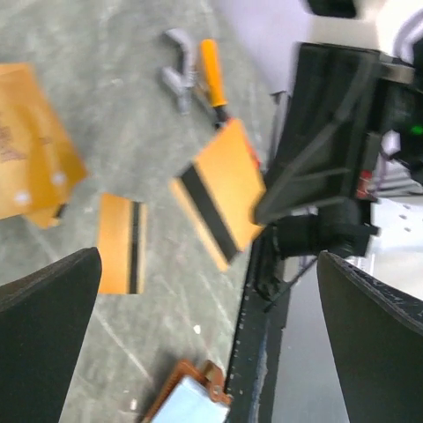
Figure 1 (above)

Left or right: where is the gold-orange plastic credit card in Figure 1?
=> left
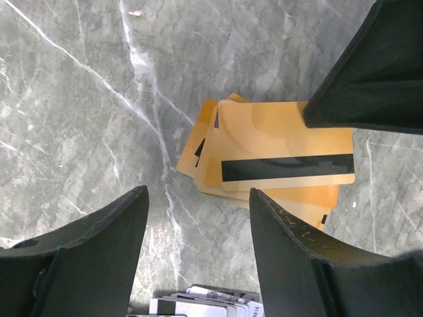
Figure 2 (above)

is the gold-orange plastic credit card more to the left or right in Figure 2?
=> right
